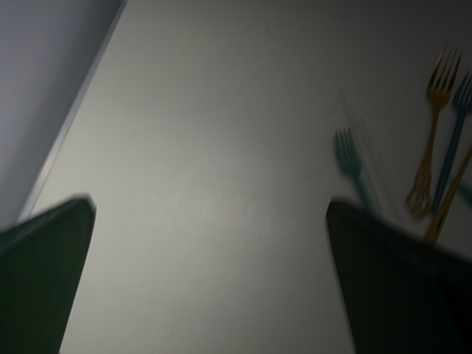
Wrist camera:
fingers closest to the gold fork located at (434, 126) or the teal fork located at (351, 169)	The teal fork.
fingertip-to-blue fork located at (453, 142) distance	381 millimetres.
